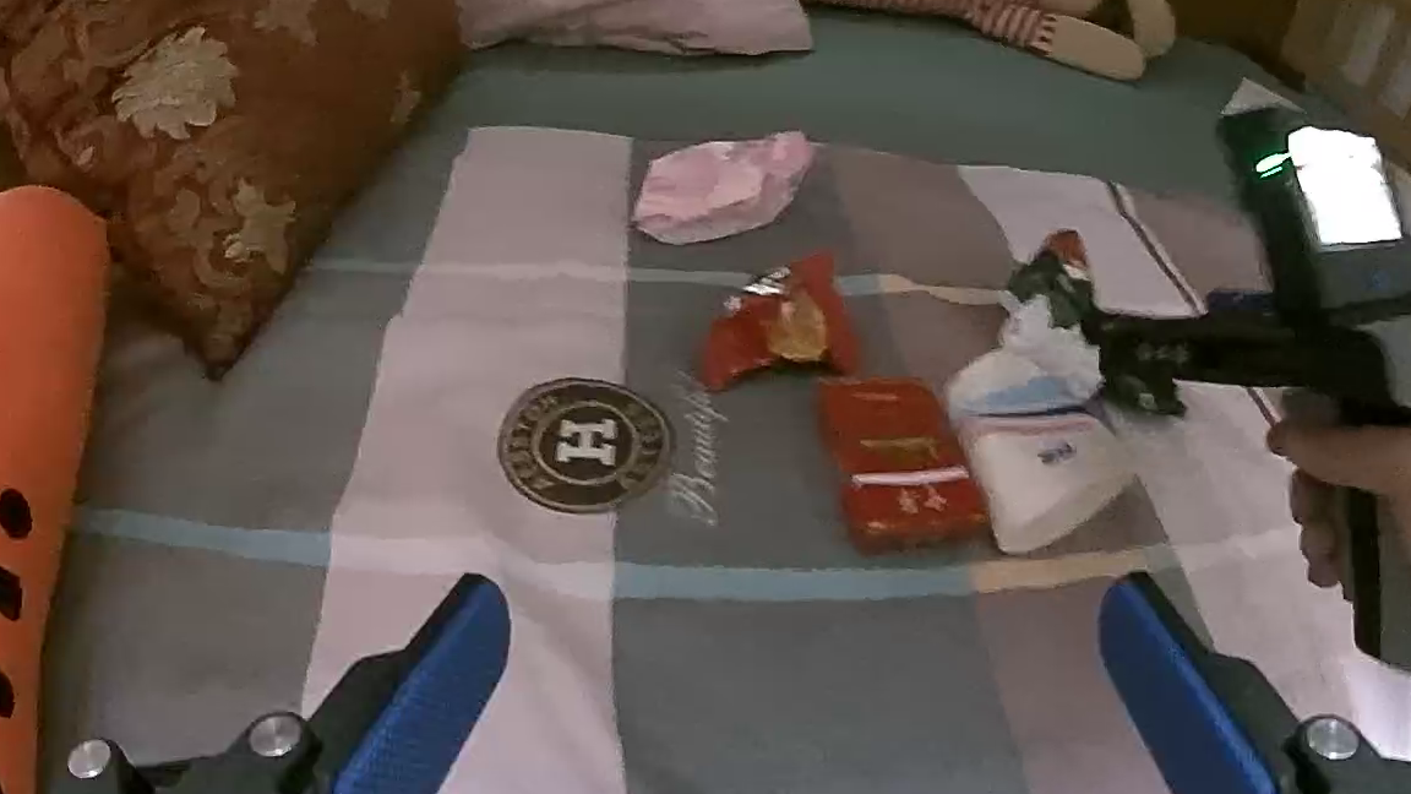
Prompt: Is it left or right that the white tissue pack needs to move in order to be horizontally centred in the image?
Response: left

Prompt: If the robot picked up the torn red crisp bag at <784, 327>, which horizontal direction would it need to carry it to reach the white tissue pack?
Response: right

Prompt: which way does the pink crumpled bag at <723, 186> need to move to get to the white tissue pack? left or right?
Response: right

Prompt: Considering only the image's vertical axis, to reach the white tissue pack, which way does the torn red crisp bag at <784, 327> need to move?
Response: down

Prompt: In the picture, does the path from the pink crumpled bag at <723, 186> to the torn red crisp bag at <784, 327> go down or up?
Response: down

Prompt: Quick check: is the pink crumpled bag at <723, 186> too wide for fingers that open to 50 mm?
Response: yep

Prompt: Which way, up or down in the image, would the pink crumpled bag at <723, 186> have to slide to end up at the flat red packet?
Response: down

